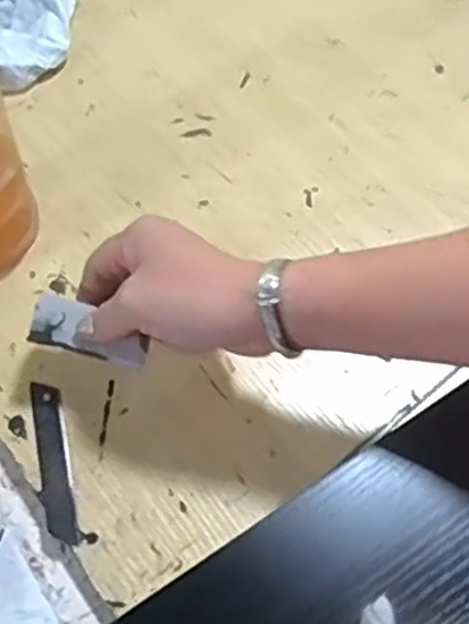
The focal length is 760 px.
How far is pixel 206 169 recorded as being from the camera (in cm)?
54.3

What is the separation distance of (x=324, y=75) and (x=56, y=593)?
41.1 centimetres

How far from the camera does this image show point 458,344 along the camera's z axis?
1.128 ft

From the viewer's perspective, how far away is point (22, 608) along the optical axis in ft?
1.38

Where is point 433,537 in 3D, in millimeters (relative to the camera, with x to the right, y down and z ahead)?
(96, 109, 370)

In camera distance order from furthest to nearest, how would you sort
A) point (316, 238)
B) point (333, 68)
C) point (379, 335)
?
point (333, 68) > point (316, 238) > point (379, 335)

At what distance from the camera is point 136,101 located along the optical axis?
57.0 cm

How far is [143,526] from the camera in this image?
42.8 cm

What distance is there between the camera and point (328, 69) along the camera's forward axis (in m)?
0.59

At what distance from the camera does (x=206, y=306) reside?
0.37 meters

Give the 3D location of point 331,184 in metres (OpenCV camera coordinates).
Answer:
(0.067, -0.089, 0.536)

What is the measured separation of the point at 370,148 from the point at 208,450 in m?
0.25

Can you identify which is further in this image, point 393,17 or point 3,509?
point 393,17

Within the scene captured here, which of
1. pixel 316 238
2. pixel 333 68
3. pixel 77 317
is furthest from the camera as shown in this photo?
pixel 333 68

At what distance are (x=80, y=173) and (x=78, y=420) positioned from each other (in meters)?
0.19

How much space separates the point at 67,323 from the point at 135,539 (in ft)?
0.42

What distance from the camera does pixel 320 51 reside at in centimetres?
59.6

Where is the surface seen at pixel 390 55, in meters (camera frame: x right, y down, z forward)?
(0.119, -0.197, 0.589)

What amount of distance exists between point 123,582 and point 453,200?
33.5cm

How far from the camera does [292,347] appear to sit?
375 millimetres

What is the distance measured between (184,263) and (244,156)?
0.623ft

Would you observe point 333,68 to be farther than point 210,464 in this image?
Yes

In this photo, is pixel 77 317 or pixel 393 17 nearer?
pixel 77 317
